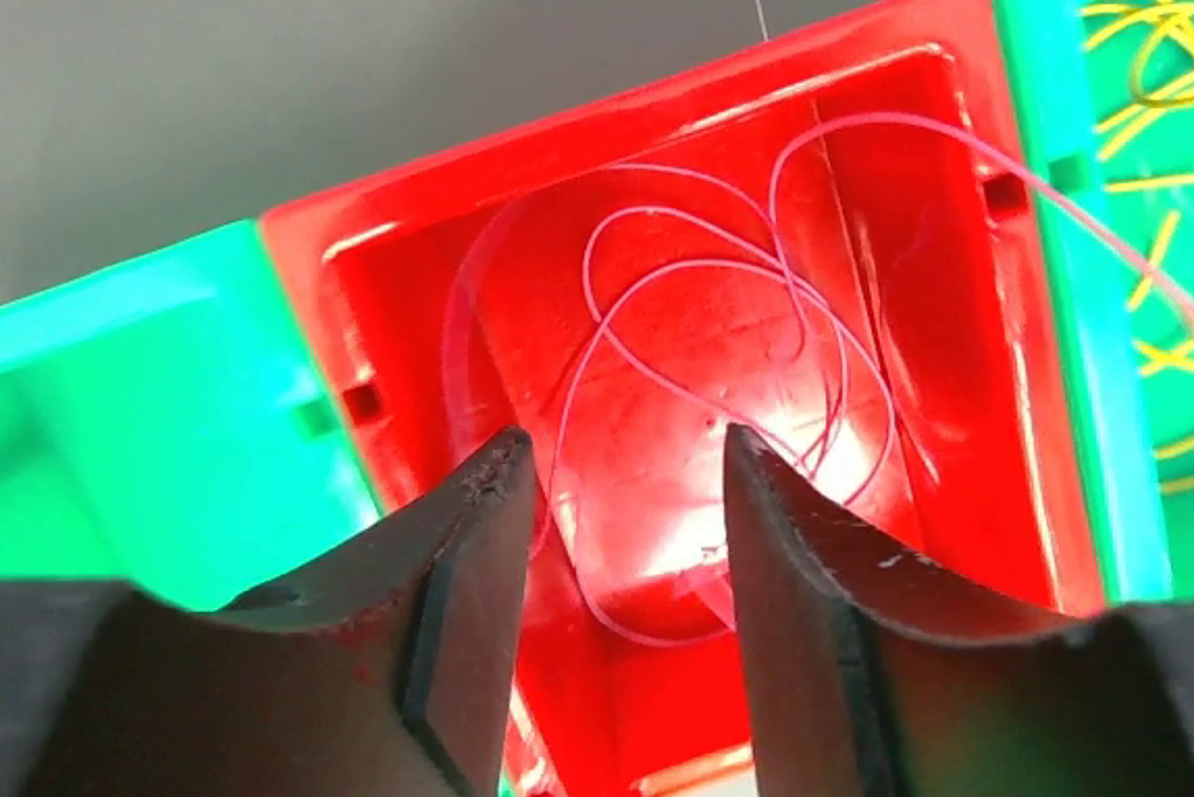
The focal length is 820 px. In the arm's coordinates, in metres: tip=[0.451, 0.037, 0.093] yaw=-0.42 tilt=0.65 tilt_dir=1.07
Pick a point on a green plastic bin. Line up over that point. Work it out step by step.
Green plastic bin: pixel (1184, 540)
Spot straight below the gripper: (612, 359)
Offset right in the picture ≈ 0.151 m
Offset up in the picture ≈ -0.047 m
Picture right, in the arm's axes = (cos(yaw), sin(yaw)) = (cos(-0.42), sin(-0.42)) = (0.913, -0.408)
Picture up, in the arm's axes = (-sin(yaw), cos(yaw)) = (0.408, 0.913)
Move = offset right × picture right + offset up × picture up = 0.151 × (0.913, -0.408) + (-0.047) × (0.408, 0.913) = (0.119, -0.105) m
Target = tip + move = (0.451, 0.037) + (0.119, -0.105) = (0.570, -0.068) m
Length of the move = √(0.119² + (-0.105)²) = 0.159 m
Lined up to begin with (within 0.02 m)? 0.159 ≥ 0.02, so no
